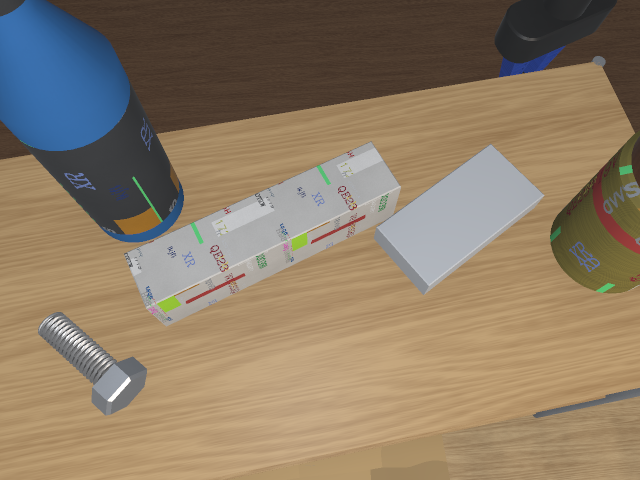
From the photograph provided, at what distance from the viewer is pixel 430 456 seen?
698mm

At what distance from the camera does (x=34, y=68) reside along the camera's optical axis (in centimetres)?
24.2

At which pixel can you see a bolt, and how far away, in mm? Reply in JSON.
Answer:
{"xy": [95, 364], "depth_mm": 339}

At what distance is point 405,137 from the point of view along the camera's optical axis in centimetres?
42.9

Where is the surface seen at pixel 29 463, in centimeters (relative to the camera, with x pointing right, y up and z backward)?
(-18.1, -14.0, -33.8)

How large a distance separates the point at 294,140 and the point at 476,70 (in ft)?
4.697

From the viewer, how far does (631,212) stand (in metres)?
0.295

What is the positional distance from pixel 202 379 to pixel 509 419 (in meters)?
0.495

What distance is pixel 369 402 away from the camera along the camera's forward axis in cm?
35.2

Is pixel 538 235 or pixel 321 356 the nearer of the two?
pixel 321 356

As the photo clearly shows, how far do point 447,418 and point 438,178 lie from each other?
0.176m

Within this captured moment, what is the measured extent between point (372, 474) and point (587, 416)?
0.971 feet

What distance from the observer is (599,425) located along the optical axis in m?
0.713

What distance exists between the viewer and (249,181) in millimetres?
414

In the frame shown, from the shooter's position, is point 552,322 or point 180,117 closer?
point 552,322

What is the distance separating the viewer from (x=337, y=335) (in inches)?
14.51

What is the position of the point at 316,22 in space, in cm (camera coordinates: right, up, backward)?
(-1.1, 70.9, -176.4)

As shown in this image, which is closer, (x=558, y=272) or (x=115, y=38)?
(x=558, y=272)
